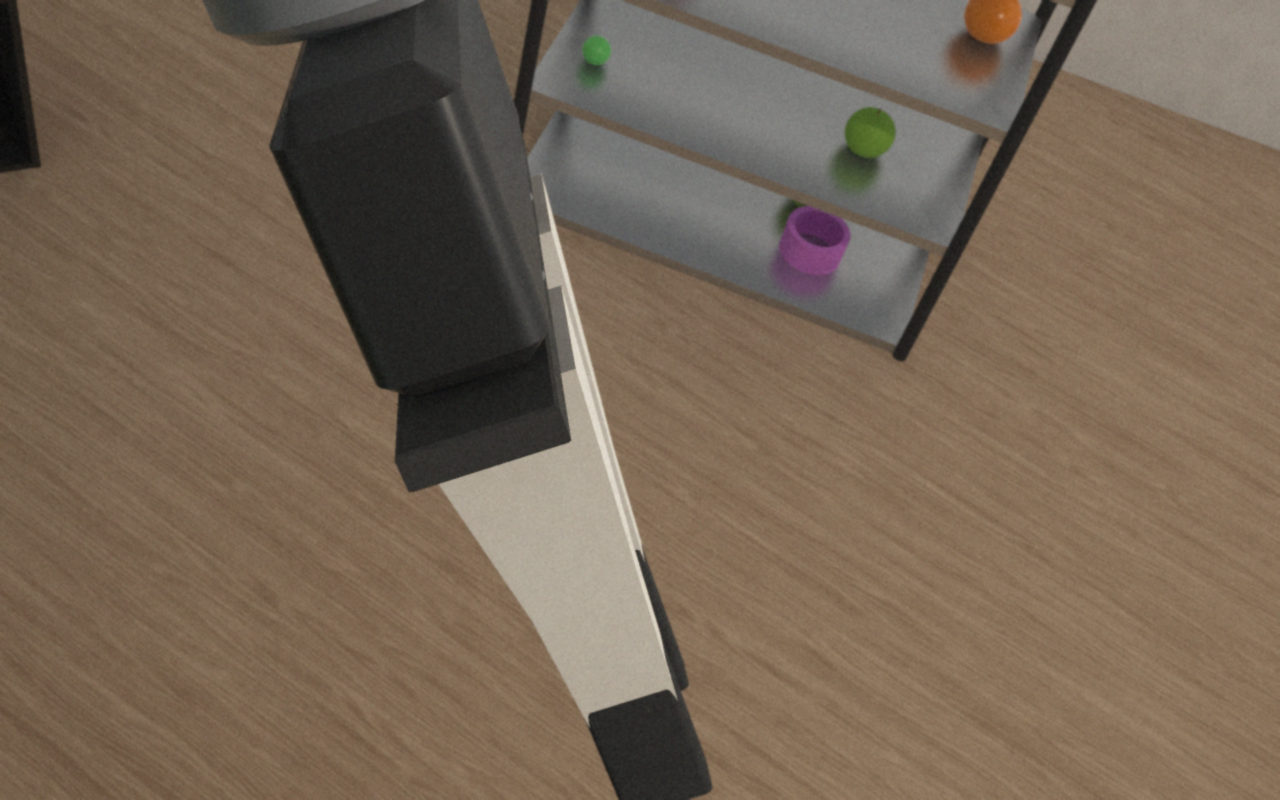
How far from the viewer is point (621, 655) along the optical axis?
0.253 metres

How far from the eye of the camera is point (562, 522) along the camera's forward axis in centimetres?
22.7

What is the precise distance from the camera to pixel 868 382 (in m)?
2.022

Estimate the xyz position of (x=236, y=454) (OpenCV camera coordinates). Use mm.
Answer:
(-486, 66, 1728)

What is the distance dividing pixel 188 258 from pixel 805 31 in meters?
0.860

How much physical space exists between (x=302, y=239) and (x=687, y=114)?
55.6cm

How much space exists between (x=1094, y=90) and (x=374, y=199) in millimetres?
2629

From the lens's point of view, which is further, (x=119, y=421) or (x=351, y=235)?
(x=119, y=421)

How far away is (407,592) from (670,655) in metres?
1.400

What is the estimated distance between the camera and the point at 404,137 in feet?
0.569

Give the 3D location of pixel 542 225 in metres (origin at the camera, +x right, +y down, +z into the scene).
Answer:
(-0.017, -0.031, 0.251)

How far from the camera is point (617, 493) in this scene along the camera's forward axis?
0.242 m

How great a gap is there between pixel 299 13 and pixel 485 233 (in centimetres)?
4.2

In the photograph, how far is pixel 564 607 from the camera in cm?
24.3

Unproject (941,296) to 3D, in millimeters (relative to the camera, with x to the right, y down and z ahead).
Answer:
(456, -156, 2167)

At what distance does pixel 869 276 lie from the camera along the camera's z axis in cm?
213.6

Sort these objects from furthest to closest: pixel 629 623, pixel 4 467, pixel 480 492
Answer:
1. pixel 4 467
2. pixel 629 623
3. pixel 480 492

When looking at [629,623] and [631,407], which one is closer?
[629,623]

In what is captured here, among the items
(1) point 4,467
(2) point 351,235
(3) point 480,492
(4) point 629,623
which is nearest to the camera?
(2) point 351,235

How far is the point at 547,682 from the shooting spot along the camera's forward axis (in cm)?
162.1

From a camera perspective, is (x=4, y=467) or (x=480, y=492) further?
(x=4, y=467)

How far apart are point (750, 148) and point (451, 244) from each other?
180.6 cm

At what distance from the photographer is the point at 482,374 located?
19.4 cm
